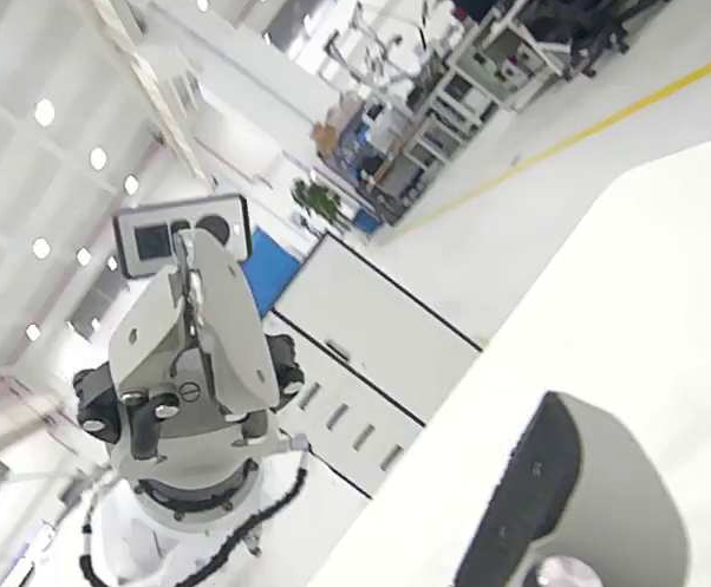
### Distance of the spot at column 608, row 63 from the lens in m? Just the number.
4.41

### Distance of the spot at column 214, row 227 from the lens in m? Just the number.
0.28

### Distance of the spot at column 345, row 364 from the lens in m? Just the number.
2.25

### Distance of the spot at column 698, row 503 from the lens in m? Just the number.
0.29

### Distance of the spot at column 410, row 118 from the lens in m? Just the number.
6.37

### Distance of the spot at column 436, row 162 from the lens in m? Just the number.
6.59

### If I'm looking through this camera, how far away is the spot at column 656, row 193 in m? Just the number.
0.55

